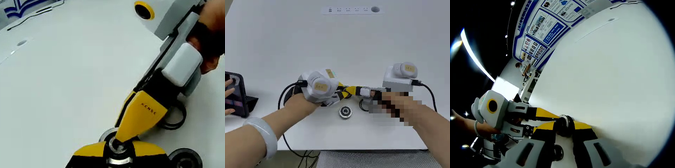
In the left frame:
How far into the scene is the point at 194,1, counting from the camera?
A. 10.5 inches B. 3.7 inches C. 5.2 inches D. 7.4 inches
B
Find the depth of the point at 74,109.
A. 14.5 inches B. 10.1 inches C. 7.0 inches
C
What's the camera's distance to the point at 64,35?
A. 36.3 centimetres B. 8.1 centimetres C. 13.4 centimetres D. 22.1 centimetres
A
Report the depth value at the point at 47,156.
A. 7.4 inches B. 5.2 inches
B
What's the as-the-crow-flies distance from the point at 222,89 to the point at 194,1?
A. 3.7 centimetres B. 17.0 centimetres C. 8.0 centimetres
B
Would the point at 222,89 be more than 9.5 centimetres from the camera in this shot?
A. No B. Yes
B
